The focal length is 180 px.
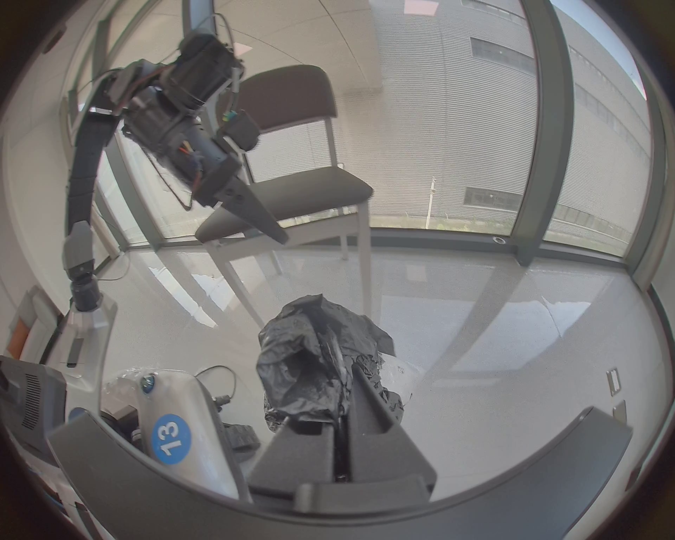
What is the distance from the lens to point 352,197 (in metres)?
0.313

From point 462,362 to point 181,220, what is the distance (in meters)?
1.977

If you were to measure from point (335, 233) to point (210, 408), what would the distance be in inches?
17.91

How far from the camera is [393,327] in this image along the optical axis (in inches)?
22.60

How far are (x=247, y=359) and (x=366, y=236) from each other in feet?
1.822

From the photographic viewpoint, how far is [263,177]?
0.881 metres

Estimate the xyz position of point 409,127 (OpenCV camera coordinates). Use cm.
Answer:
(29.8, -59.3, 59.9)

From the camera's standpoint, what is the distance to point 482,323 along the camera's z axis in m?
0.513

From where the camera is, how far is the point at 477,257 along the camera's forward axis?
0.755 meters

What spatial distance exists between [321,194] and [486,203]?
867mm

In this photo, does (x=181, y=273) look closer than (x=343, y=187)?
No

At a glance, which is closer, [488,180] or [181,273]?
[488,180]

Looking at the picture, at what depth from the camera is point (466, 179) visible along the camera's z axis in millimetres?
663

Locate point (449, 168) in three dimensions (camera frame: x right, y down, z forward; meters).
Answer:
(0.500, -0.449, 0.659)

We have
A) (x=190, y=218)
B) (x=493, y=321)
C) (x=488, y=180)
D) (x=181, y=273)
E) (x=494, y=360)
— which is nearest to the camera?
(x=494, y=360)

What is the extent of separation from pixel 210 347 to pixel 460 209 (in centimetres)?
126.5

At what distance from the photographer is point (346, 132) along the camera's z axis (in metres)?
0.675

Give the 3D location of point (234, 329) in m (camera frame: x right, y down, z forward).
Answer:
(-0.410, 0.237, 0.644)

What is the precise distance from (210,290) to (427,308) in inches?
40.18

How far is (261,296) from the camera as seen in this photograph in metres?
0.767

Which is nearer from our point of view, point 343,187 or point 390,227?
point 343,187

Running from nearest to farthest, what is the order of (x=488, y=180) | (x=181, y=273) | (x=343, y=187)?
1. (x=343, y=187)
2. (x=488, y=180)
3. (x=181, y=273)

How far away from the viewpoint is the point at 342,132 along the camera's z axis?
0.678 meters
